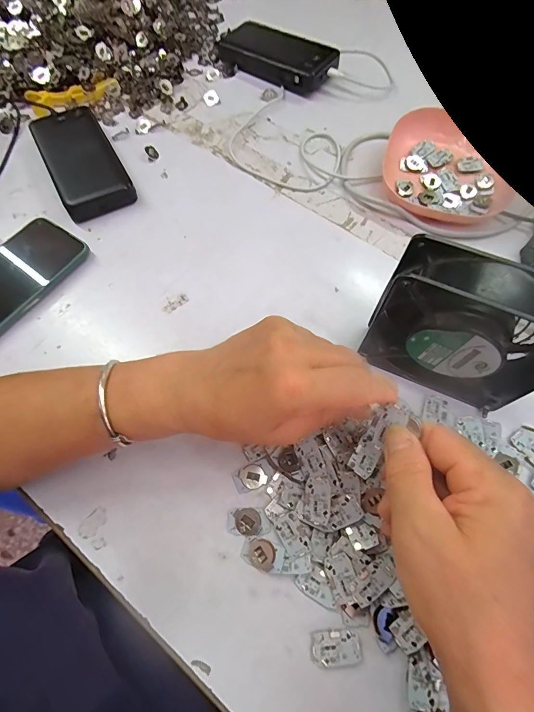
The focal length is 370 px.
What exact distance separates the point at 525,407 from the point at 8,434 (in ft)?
1.251

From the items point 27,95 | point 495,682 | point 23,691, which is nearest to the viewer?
point 495,682

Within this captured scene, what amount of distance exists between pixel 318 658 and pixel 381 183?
0.431 m

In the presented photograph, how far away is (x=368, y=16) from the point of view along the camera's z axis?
1.909 ft

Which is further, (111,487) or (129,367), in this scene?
(111,487)

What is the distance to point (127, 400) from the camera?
22.8cm

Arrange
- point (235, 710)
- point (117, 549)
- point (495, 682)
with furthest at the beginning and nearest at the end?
point (117, 549), point (235, 710), point (495, 682)

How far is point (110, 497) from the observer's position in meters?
0.279

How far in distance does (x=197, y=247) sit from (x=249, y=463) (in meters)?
0.221

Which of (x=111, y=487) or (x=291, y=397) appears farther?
(x=111, y=487)

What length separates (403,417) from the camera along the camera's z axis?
211 mm

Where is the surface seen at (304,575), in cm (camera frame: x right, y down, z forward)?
(2.6, 15.0, 25.3)

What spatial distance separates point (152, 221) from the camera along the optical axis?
0.394 meters

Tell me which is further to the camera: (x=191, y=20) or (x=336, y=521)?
(x=191, y=20)

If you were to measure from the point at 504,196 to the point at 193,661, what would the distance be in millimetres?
503

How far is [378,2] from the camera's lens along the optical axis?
599mm

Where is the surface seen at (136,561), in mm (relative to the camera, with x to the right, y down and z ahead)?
(-92, 145, 261)

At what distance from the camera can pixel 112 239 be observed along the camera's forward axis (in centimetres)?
38.9

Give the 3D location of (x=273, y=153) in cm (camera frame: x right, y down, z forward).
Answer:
(0.8, -24.3, 44.3)

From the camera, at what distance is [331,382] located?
19.5 cm

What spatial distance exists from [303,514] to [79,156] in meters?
0.436

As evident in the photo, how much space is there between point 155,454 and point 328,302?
205 millimetres

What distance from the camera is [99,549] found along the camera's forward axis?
0.264 m
